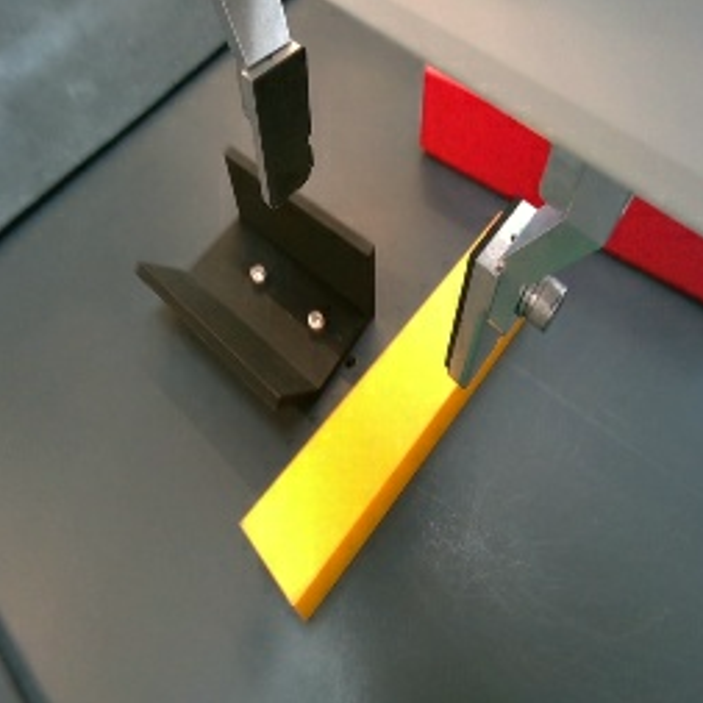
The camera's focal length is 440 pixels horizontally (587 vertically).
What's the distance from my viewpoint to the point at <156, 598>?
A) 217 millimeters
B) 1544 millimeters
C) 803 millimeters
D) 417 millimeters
A
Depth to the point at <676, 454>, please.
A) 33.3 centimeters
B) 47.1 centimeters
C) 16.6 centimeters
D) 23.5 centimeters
D
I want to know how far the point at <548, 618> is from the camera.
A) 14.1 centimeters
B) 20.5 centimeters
B
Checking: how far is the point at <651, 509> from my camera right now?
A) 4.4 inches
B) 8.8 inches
B
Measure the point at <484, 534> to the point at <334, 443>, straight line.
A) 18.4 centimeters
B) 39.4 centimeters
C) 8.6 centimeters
C
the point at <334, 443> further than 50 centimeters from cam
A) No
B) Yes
A
